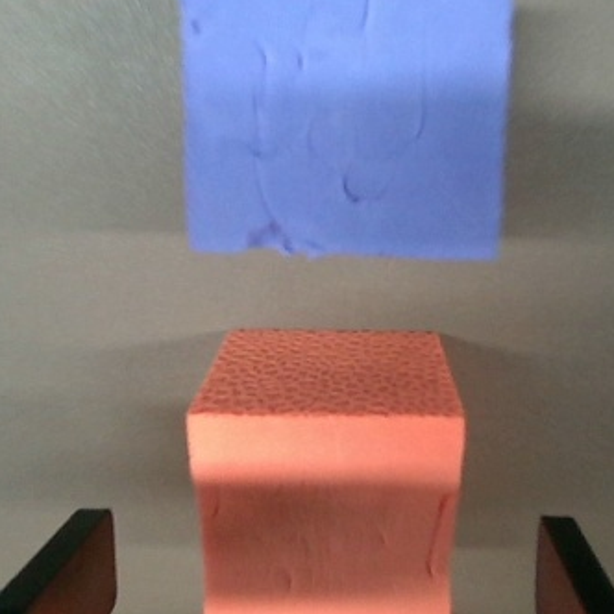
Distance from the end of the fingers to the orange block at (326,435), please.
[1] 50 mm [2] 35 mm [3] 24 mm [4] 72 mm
[2] 35 mm
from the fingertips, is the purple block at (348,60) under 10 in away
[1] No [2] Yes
[2] Yes
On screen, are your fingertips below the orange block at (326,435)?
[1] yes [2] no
[1] yes
